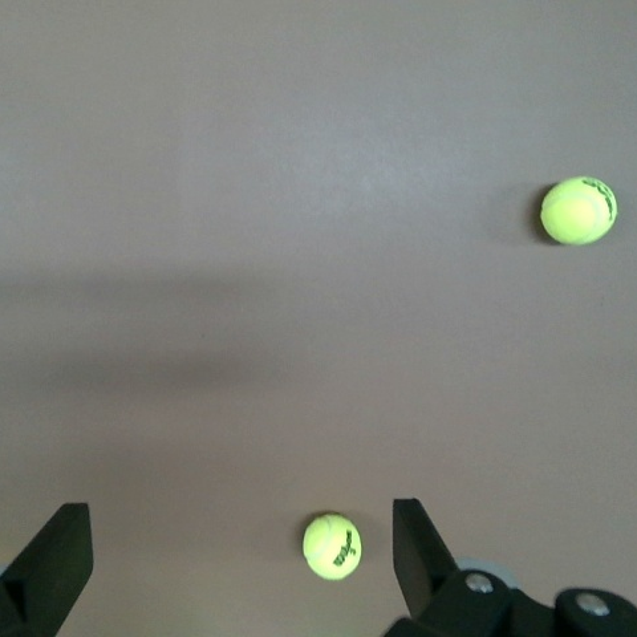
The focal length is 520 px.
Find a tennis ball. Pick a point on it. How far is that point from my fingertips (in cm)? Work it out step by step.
Where the fingertips would meet: at (242, 507), depth ≈ 16.4 cm
Tennis ball: at (579, 209), depth ≈ 50.2 cm
Ahead = object depth - fingertip depth = 50.2 - 16.4 = 33.8 cm
Right of the fingertips ≈ 30.9 cm
Down from the fingertips ≈ -17.0 cm
Distance = √(ahead² + right² + down²) = √(33.8² + 30.9² + (-17.0)²) = 48.8 cm
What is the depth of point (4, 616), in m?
0.097
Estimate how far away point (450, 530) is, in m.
0.637
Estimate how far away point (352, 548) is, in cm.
58.4
